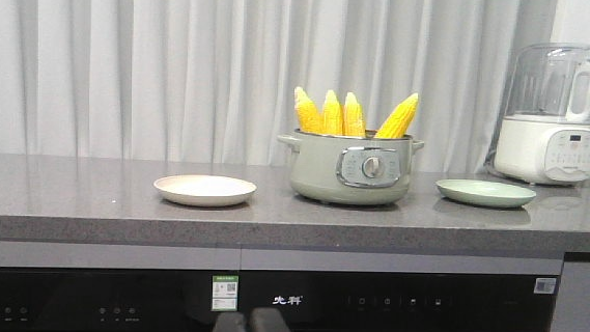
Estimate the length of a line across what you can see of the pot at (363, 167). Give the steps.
Real size ~ 22.5 cm
Edges: (290, 167), (409, 168)
Size in the image = sqrt((409 - 290)**2 + (168 - 167)**2) = 119 px
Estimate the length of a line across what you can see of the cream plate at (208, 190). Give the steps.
Real size ~ 17.8 cm
Edges: (158, 190), (254, 190)
Size in the image = 254 - 158 = 96 px
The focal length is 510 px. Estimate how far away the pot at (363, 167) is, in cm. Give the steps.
Depth = focal length * real size / size in the image = 510 * 22.5 / 119 = 96.4 cm
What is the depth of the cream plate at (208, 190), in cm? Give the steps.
Depth = focal length * real size / size in the image = 510 * 17.8 / 96 = 94.6 cm
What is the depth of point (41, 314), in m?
0.84
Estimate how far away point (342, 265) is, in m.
0.86
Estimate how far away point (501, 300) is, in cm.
92.5
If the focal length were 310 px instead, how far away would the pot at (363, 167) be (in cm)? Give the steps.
Depth = focal length * real size / size in the image = 310 * 22.5 / 119 = 58.6 cm
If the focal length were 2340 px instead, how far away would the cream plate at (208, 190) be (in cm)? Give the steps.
Depth = focal length * real size / size in the image = 2340 * 17.8 / 96 = 433.9 cm
